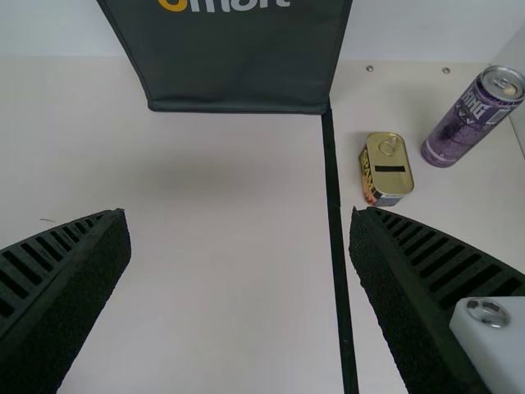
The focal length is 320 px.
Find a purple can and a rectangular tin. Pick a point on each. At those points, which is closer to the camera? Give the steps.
Purple can: at (495, 93), depth ~ 36.8 cm
Rectangular tin: at (387, 178), depth ~ 43.9 cm
Compare the depths: 36.8 < 43.9
Closer: purple can
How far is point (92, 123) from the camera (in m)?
0.53
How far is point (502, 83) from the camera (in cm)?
37.3
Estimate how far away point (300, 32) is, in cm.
40.5
